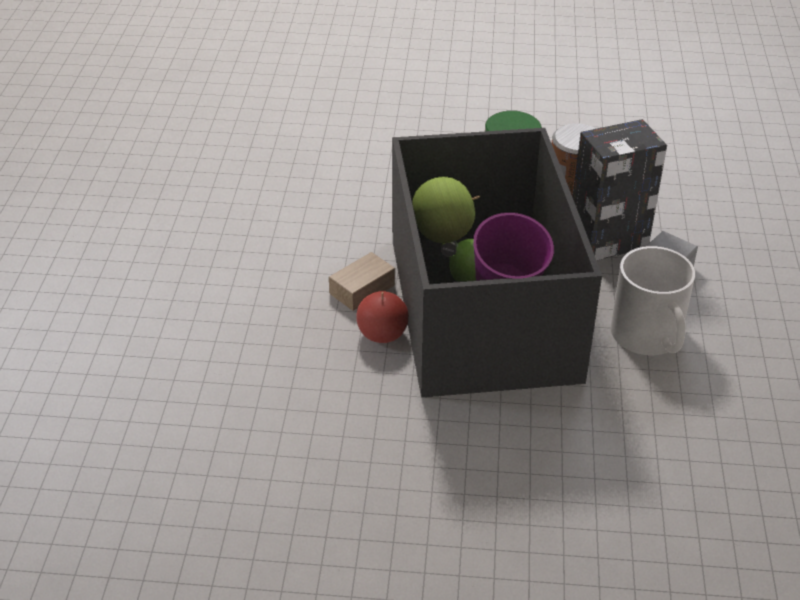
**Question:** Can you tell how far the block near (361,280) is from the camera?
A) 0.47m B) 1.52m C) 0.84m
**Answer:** B) 1.52m

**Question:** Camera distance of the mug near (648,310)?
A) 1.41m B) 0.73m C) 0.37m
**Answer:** A) 1.41m

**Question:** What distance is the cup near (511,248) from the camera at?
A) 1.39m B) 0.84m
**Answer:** A) 1.39m

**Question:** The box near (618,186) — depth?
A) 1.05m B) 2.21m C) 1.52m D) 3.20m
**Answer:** C) 1.52m

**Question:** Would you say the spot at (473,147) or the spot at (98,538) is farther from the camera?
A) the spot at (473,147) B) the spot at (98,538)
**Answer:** A) the spot at (473,147)

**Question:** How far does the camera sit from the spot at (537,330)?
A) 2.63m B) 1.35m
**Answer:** B) 1.35m

